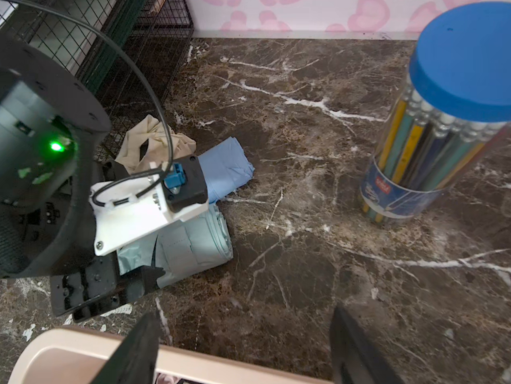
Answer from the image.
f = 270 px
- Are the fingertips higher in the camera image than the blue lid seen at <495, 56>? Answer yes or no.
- no
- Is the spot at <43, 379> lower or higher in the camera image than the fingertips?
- lower
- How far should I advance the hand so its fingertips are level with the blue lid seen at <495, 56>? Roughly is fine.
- about 9 cm
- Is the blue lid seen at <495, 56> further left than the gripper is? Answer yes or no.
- no
